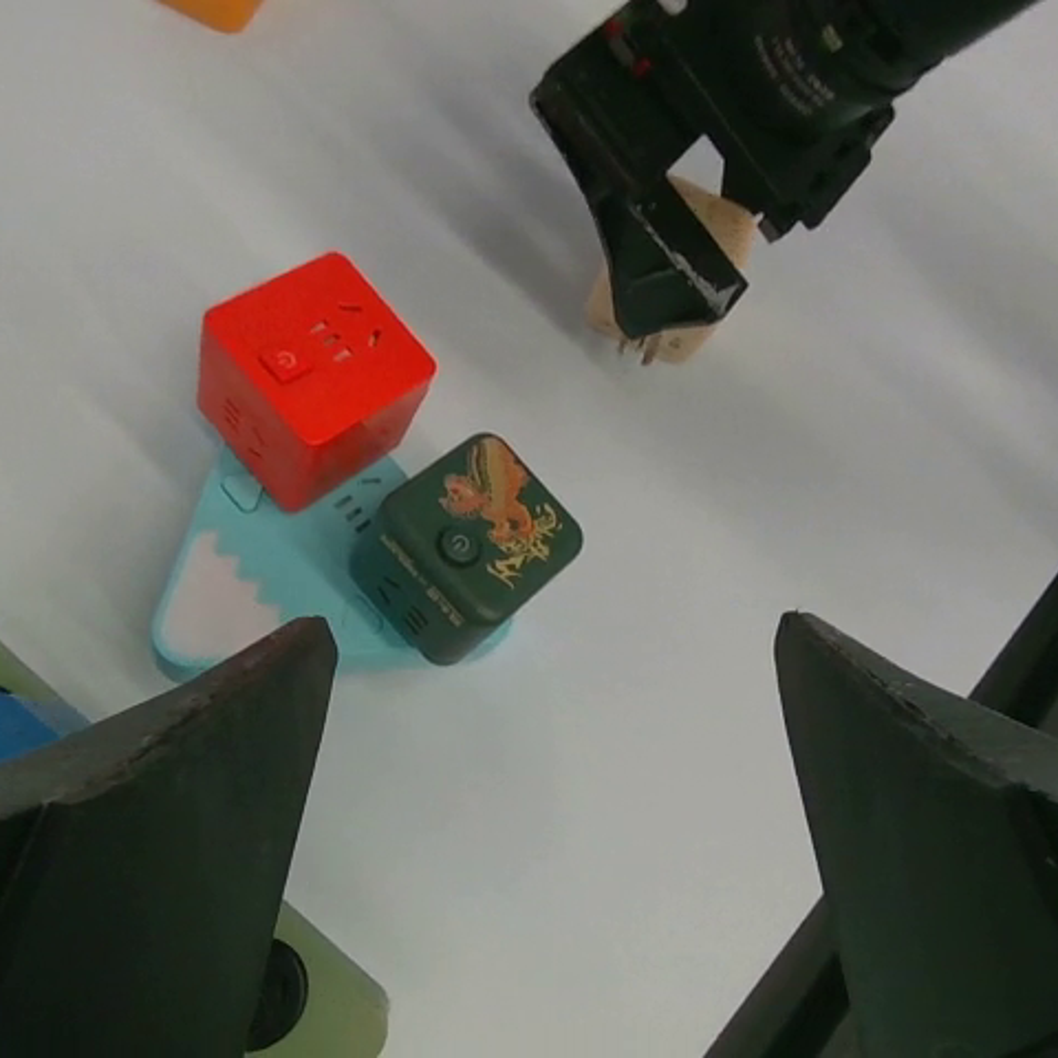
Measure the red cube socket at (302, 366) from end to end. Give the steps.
Real size ~ 7.6 cm
Endpoints: (245, 293), (376, 459)
Size in the image = sqrt((376 - 245)**2 + (459 - 293)**2) = 211 px
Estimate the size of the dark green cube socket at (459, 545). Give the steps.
Real size ~ 7.8 cm
Endpoints: (383, 614), (536, 478)
Size in the image = sqrt((536 - 383)**2 + (614 - 478)**2) = 205 px
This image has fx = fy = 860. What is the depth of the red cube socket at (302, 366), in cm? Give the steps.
Depth = focal length * real size / size in the image = 860 * 7.6 / 211 = 31.0 cm
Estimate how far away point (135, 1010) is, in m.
0.08
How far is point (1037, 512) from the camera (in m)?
0.45
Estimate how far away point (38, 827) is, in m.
0.07
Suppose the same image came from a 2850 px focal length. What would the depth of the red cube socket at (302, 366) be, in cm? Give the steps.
Depth = focal length * real size / size in the image = 2850 * 7.6 / 211 = 102.7 cm
